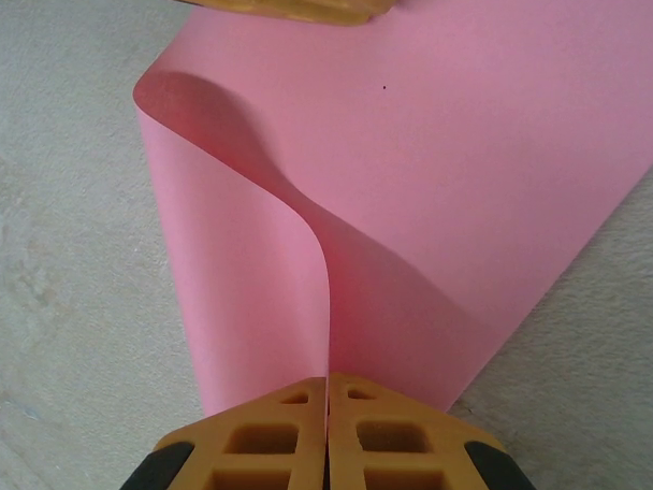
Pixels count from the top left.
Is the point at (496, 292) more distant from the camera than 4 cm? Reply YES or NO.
YES
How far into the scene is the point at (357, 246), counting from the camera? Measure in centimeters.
8.9
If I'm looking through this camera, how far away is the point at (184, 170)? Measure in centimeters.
10.5
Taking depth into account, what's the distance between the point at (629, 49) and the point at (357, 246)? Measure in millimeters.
57
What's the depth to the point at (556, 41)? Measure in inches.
2.8
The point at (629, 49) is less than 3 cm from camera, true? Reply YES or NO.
NO
